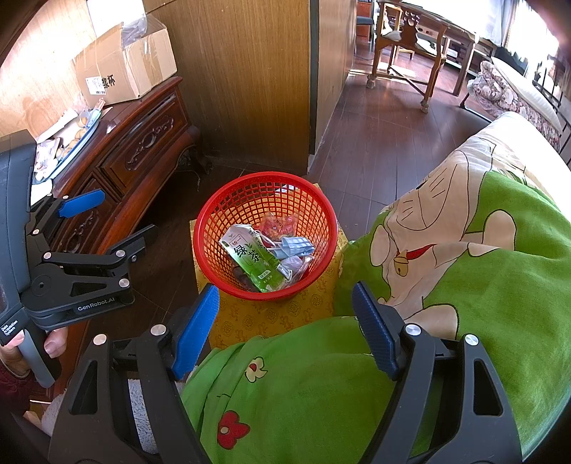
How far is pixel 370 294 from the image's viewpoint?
0.312 ft

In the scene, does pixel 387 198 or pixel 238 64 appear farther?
pixel 387 198

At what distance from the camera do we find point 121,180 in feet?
1.458

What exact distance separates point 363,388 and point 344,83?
1502 millimetres

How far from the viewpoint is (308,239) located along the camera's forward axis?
42.2 cm

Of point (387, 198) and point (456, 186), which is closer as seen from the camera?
point (456, 186)

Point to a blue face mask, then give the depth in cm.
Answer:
(296,245), 38.0 cm

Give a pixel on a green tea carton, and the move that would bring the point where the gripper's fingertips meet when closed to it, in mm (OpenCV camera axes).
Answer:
[255, 261], offset (-50, 15, 217)

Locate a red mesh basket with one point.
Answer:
[214,218]

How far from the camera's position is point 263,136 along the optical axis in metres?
0.709

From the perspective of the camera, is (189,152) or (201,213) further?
(189,152)

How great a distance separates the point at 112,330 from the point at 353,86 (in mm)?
1841

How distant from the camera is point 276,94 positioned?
554 mm

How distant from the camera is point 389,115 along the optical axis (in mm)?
1037

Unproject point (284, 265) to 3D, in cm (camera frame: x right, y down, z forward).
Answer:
(-0.3, 6.2, 36.3)

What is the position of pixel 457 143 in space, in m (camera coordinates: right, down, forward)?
(1.013, -0.505, 0.939)

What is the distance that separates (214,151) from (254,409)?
0.901m

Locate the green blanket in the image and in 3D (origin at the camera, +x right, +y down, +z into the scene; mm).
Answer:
[464, 321], at (88, 46, 75)

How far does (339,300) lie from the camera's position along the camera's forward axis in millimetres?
376

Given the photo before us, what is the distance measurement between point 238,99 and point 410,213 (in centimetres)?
62.0

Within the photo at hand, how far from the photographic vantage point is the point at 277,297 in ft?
0.838
